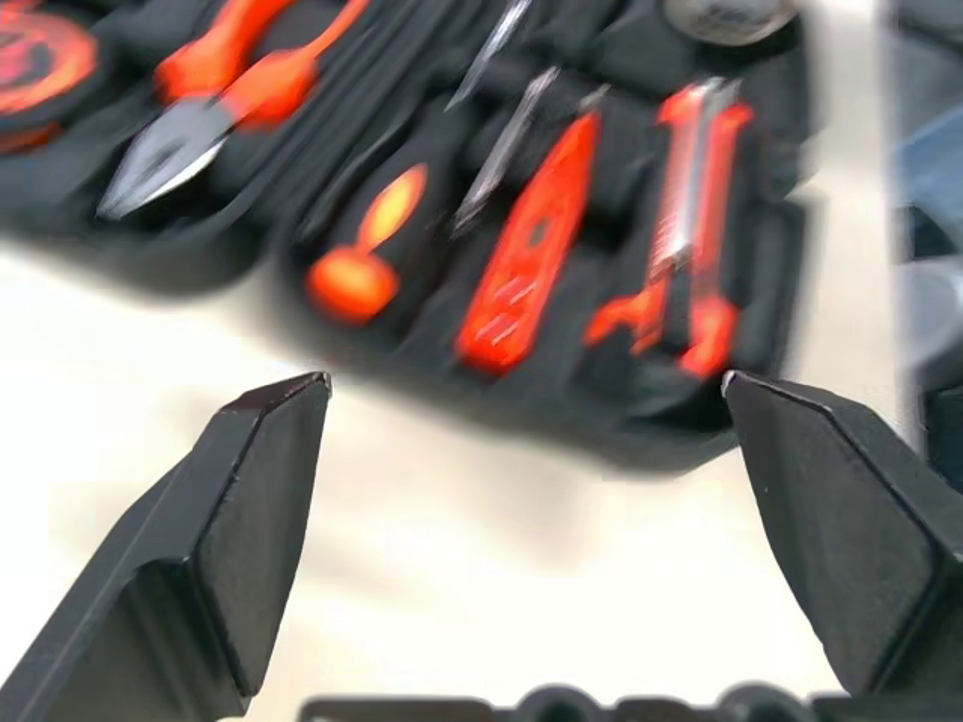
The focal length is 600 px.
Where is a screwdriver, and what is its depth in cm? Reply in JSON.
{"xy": [497, 339], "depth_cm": 15.3}
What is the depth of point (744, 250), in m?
0.184
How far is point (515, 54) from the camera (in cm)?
22.0
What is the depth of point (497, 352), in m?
0.151
